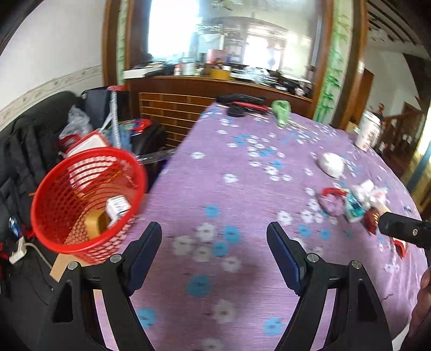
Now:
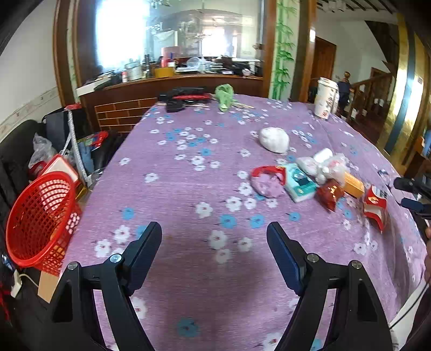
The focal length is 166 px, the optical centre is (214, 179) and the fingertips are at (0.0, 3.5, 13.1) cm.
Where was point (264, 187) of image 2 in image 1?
[331, 206]
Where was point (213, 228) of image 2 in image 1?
[294, 236]
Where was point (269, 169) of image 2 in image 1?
[337, 191]
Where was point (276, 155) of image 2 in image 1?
[331, 179]
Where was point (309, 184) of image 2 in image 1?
[359, 209]
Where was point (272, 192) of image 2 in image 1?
[337, 211]
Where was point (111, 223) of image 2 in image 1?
[192, 219]
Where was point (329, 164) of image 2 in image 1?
[375, 195]
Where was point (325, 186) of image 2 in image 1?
[369, 212]
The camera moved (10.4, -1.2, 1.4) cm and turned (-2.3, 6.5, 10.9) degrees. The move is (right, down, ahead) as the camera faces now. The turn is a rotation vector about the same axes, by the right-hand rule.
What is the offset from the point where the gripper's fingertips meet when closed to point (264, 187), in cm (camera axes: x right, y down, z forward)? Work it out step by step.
Match in image 1: (331, 206)
Lens distortion: too large to triangulate
Depth by eye: about 24.0 cm
Right of the camera: about 7.5 cm
Down from the camera: about 1.2 cm
Offset = (right, down, depth) - fingertips = (7.5, 1.2, 24.0) - (0.0, 3.5, 13.1) = (7.5, -2.3, 10.9) cm
Would closing now pinch that exact spot? no
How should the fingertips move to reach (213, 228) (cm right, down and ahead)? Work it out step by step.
Match in image 1: (294, 236)
Lens distortion: too large to triangulate
Depth by eye: about 20.8 cm
Right of the camera: about -0.2 cm
Down from the camera: about 6.3 cm
Offset = (right, down, depth) - fingertips = (-0.2, 6.3, 20.8) - (0.0, 3.5, 13.1) = (-0.2, 2.8, 7.7) cm
Would closing now pinch that exact spot? no
